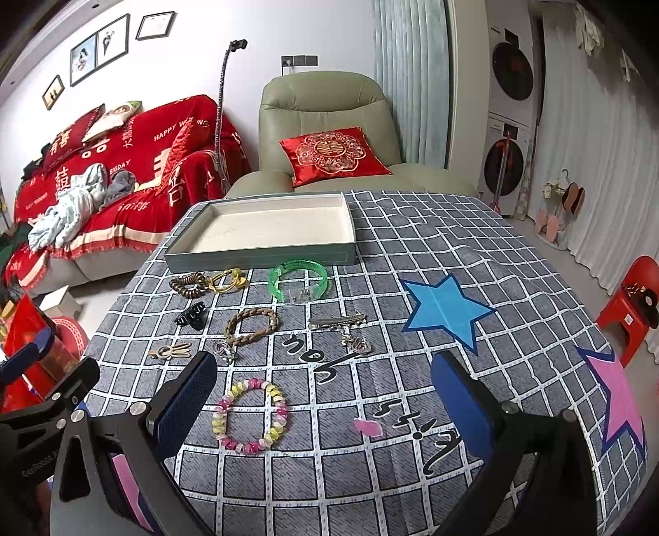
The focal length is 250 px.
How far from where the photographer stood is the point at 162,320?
278mm

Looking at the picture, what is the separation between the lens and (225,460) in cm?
15.5

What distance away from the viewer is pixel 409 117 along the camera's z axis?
1.153 meters

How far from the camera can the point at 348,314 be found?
28.0cm

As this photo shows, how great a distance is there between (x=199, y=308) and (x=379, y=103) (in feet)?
4.869

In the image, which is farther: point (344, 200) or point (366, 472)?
point (344, 200)

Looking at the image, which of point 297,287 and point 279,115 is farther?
point 279,115

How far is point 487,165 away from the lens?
1.389 m

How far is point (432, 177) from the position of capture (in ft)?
3.005

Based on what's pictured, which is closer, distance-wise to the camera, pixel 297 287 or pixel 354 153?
pixel 297 287

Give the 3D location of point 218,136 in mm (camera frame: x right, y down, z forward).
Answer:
(-407, -570, 817)

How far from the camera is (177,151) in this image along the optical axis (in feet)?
3.063

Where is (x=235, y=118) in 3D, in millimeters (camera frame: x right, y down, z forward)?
(-600, -1130, 1415)

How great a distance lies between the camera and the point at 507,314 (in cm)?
26.2

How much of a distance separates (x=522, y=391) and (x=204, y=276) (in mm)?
413

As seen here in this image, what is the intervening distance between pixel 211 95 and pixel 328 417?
1.954 metres

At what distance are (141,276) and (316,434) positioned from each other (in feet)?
1.201

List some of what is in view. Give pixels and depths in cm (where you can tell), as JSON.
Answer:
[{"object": "pastel bead bracelet", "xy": [251, 417]}, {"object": "silver bar clip", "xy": [338, 320], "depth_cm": 26.5}, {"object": "green bangle", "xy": [299, 278]}, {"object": "tray", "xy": [264, 254], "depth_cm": 33.5}]
